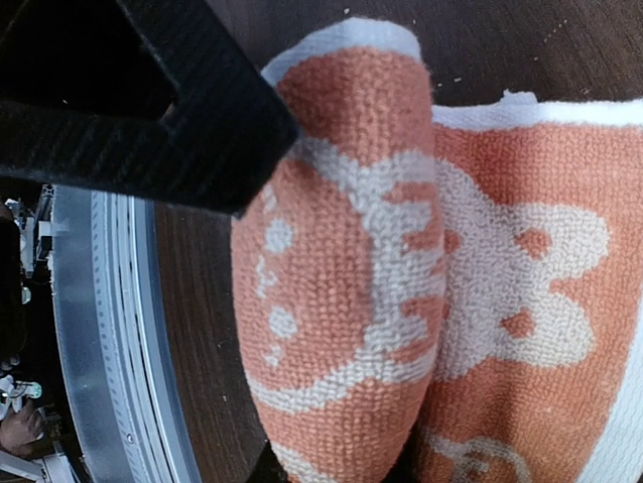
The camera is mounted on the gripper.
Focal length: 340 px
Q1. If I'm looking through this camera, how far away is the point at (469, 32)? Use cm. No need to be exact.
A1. 8 centimetres.

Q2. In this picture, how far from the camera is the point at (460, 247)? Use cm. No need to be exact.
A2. 7 centimetres.

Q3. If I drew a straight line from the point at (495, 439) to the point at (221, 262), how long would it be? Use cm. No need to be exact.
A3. 13 centimetres.

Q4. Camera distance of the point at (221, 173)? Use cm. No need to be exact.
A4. 4 centimetres.

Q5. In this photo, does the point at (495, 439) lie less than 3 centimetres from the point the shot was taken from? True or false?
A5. False.

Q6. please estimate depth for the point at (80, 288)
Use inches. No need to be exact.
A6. 14 inches.

